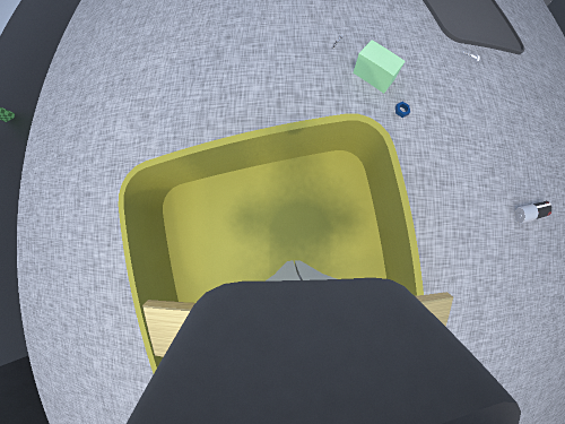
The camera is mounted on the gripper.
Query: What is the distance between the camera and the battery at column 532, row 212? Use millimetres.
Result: 237
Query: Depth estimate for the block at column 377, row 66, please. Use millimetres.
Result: 246
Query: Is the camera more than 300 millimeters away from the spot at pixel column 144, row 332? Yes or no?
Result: no
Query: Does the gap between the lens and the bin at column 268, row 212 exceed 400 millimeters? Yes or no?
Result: no
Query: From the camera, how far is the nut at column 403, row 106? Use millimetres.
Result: 276
